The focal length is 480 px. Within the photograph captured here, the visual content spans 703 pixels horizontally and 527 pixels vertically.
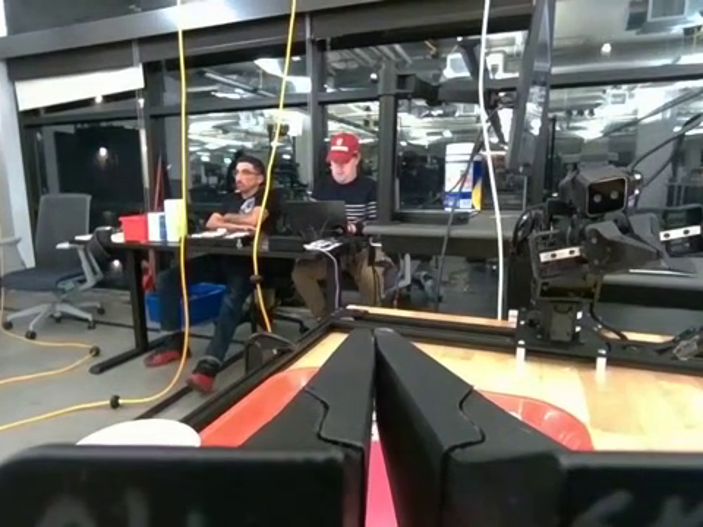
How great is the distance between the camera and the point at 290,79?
3.664 meters

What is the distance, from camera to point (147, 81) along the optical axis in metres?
3.754

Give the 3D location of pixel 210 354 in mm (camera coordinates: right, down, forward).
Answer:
(-771, 497, 2522)

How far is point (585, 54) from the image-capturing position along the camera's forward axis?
3435 millimetres

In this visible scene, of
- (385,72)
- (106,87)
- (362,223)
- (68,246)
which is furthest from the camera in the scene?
(106,87)

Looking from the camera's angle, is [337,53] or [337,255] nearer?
[337,255]

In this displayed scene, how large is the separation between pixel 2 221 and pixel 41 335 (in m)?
1.320

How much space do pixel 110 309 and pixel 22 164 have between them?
5.353 feet

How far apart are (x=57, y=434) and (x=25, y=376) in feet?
2.662

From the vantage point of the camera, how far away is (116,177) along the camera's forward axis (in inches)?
156.52

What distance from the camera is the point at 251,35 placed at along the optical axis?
351.7 centimetres

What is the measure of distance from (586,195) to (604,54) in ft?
11.421

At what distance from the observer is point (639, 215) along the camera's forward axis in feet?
1.823

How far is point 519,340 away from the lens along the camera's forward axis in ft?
2.431

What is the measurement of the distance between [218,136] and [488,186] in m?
2.965

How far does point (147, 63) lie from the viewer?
3728mm

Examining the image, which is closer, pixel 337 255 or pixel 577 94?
pixel 337 255

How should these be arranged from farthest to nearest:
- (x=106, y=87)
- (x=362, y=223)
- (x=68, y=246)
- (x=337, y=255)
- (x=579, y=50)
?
(x=106, y=87)
(x=579, y=50)
(x=68, y=246)
(x=362, y=223)
(x=337, y=255)

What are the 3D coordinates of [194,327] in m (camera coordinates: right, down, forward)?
(-1.062, 0.429, 3.116)

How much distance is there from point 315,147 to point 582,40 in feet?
6.676

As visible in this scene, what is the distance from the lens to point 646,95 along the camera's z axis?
3.350 meters

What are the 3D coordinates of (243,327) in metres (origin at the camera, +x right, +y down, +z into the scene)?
(-0.723, 0.425, 3.116)

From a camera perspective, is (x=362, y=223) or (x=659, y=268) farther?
(x=362, y=223)
